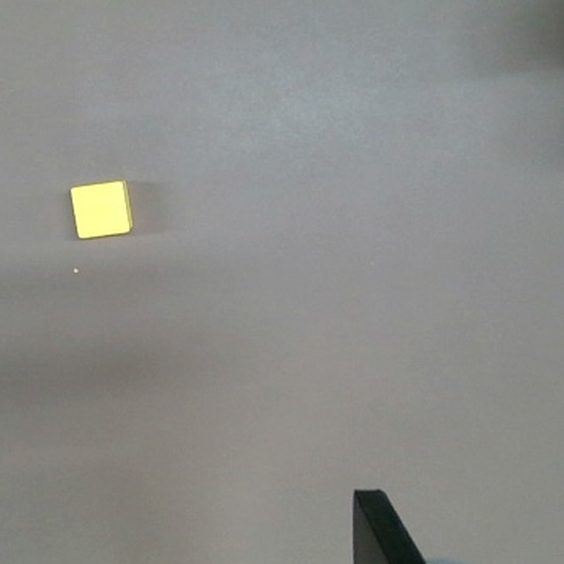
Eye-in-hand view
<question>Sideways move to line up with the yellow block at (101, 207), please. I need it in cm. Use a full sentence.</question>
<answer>Compared with the fingertips, the yellow block at (101, 207) sits off to the side by 9.3 centimetres left.</answer>
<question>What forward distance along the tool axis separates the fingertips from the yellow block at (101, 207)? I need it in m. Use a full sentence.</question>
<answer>Along the tool axis, the yellow block at (101, 207) sits beyond the tool tip by 0.430 metres.</answer>
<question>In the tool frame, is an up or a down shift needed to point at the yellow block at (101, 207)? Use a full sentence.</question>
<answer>In the gripper's own frame, the vertical direction toward the yellow block at (101, 207) is up.</answer>
